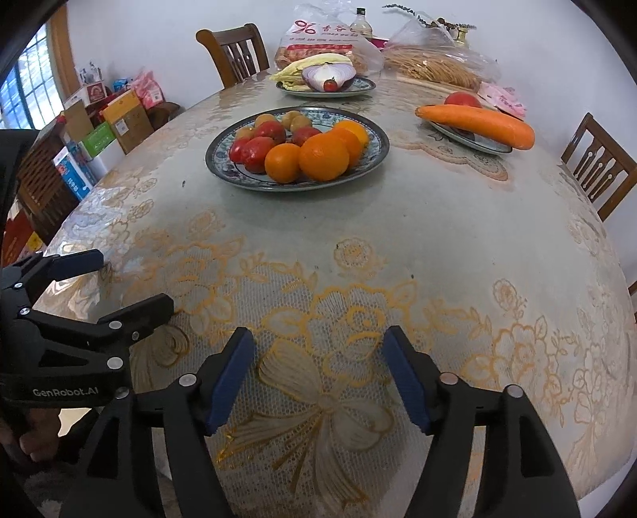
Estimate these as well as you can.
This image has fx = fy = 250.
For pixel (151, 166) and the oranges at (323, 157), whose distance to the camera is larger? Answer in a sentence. Between pixel (151, 166) and the oranges at (323, 157), the greater distance from the camera belongs to pixel (151, 166).
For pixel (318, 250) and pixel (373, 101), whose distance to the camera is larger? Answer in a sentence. Between pixel (318, 250) and pixel (373, 101), the greater distance from the camera belongs to pixel (373, 101).
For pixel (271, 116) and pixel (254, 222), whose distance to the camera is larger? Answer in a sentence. Between pixel (271, 116) and pixel (254, 222), the greater distance from the camera belongs to pixel (271, 116).
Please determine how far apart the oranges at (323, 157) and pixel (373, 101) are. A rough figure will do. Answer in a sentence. The direct distance between the oranges at (323, 157) and pixel (373, 101) works out to 0.28 metres.
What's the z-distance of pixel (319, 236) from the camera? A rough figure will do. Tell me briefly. Pixel (319, 236) sits 0.16 metres from the camera.
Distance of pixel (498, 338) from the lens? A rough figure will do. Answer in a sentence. Relative to the camera, pixel (498, 338) sits at a depth of 0.12 metres.
